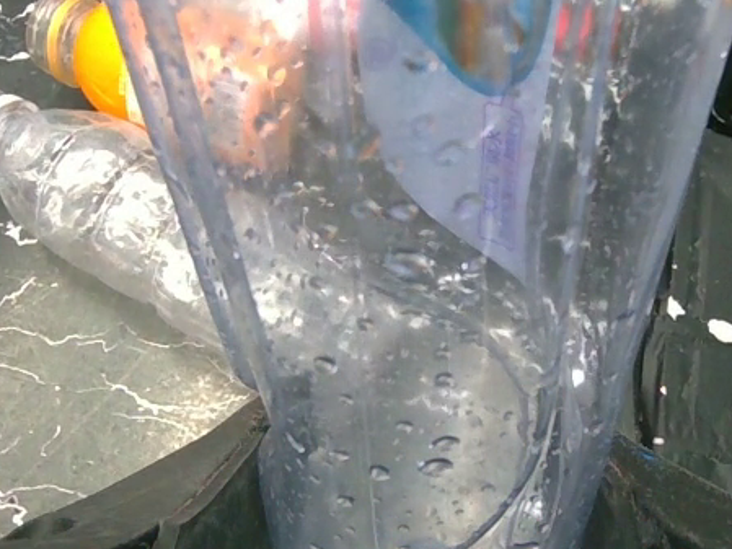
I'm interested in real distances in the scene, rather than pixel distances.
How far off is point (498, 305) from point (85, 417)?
26.7 centimetres

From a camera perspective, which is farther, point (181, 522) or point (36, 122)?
point (36, 122)

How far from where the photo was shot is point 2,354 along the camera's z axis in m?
0.312

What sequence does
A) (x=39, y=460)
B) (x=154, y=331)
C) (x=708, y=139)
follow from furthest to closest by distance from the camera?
(x=708, y=139) → (x=154, y=331) → (x=39, y=460)

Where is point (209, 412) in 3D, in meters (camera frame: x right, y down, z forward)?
(-0.067, 0.060, 0.311)

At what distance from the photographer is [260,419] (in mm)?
121

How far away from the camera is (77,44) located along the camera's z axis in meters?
0.324

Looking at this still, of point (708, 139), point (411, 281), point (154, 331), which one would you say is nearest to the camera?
point (411, 281)

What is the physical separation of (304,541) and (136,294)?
23.1 centimetres

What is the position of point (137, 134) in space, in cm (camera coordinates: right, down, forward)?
(-9.7, -6.0, 31.6)

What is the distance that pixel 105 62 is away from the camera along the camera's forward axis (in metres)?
0.317

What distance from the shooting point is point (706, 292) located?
36.8cm

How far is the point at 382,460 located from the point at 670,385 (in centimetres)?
29.6

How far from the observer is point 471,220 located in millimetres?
74

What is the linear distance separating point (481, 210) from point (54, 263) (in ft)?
0.982

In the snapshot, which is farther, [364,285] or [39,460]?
[39,460]

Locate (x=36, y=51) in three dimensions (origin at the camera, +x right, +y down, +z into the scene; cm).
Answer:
(-14.6, -10.0, 33.5)

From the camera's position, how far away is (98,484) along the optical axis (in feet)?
0.966

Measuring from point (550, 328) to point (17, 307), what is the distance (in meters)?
0.296

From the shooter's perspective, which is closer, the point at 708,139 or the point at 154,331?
the point at 154,331

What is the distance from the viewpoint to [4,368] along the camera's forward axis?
0.309 m

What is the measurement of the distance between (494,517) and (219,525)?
37mm

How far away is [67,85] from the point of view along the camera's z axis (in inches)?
13.55
